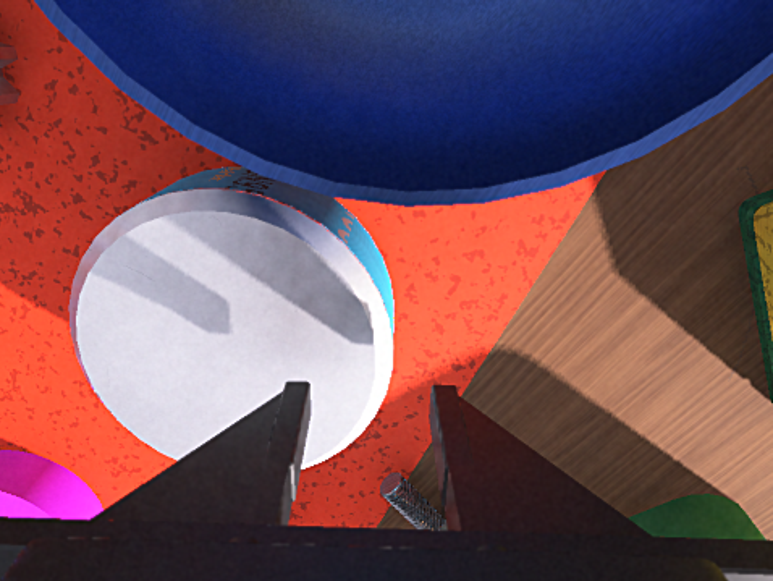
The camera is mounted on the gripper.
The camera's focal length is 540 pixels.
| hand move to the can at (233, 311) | 3.4 centimeters left, 1.7 centimeters up, 1.2 centimeters forward |
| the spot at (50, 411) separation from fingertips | 13.2 centimeters |
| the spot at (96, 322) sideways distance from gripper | 6.9 centimeters left |
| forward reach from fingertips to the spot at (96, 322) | 1.4 centimeters |
